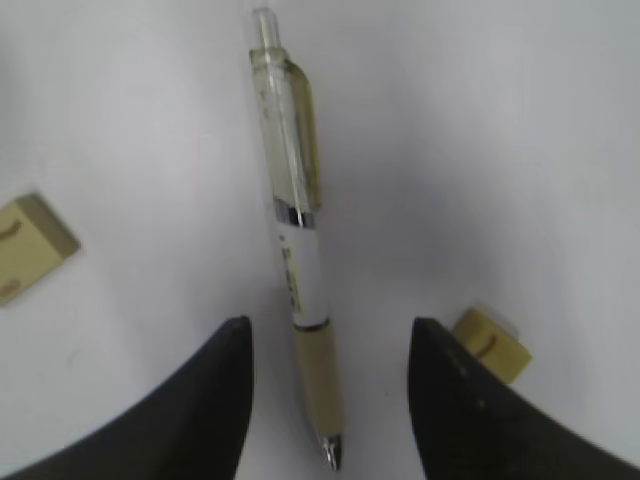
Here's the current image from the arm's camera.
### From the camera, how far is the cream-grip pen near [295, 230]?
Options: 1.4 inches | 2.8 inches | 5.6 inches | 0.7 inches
5.6 inches

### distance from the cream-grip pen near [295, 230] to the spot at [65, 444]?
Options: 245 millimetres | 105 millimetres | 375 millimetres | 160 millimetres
105 millimetres

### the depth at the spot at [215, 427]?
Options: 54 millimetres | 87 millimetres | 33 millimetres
87 millimetres

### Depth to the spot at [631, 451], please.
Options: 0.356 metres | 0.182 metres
0.182 metres

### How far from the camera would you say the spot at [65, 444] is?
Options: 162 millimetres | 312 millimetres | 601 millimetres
162 millimetres

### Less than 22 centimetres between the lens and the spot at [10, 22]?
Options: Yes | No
Yes

